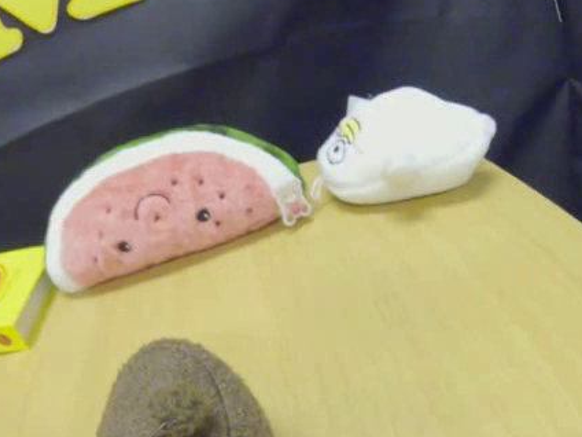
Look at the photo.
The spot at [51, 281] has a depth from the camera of 50.5 centimetres.
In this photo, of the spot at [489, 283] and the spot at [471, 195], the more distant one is the spot at [471, 195].
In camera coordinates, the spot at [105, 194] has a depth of 44.5 centimetres.
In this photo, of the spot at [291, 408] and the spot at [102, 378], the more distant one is the spot at [102, 378].
